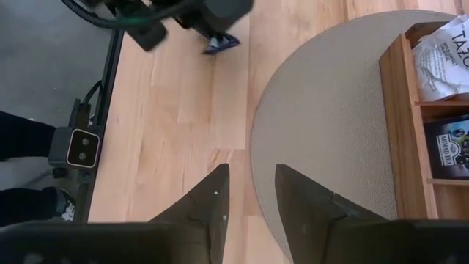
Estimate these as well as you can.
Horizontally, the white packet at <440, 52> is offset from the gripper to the right.
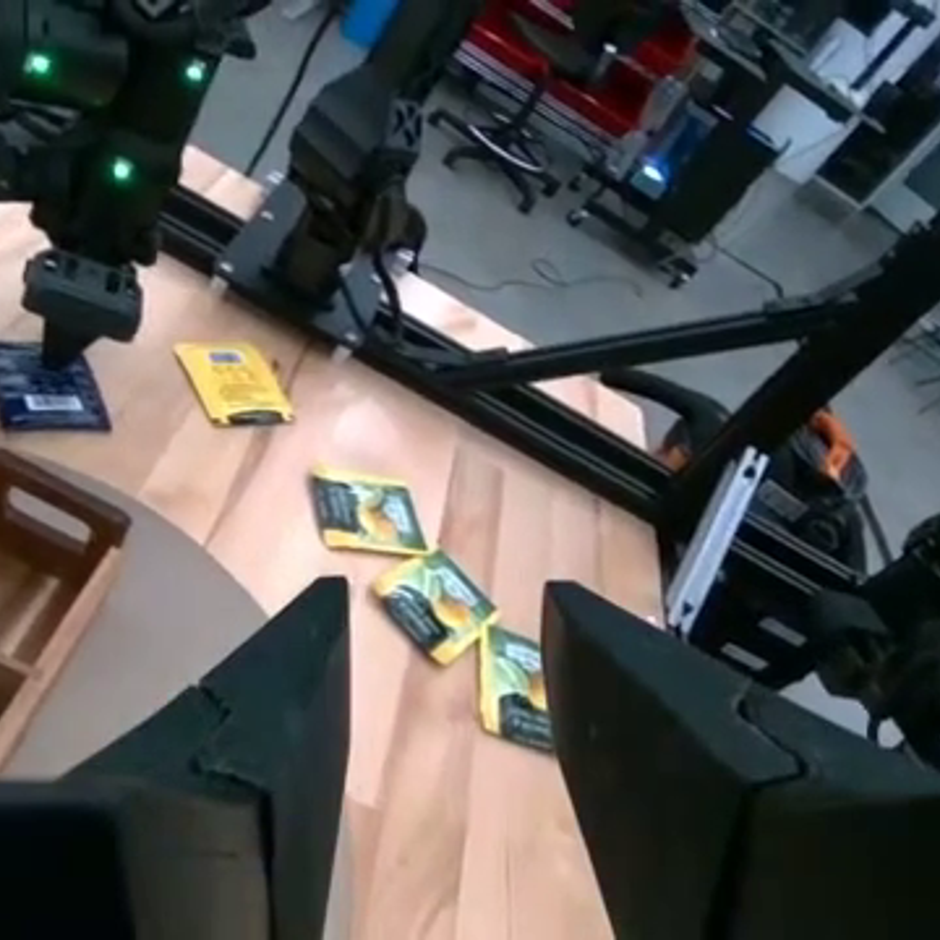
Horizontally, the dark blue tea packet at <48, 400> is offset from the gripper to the left.
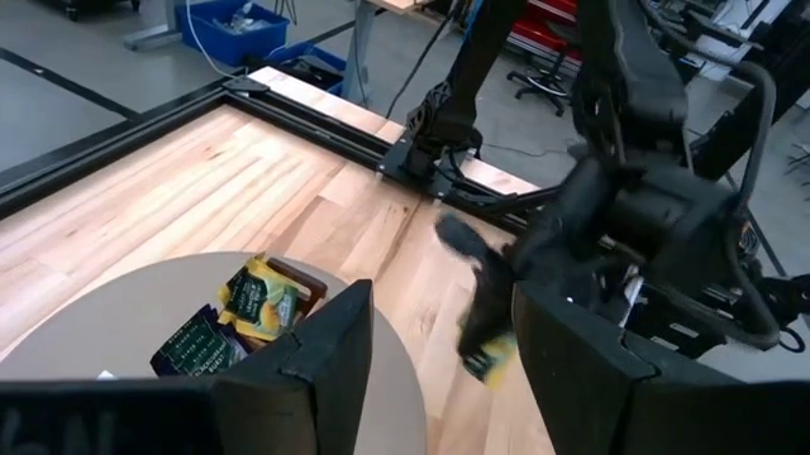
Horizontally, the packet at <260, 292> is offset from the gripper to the left.
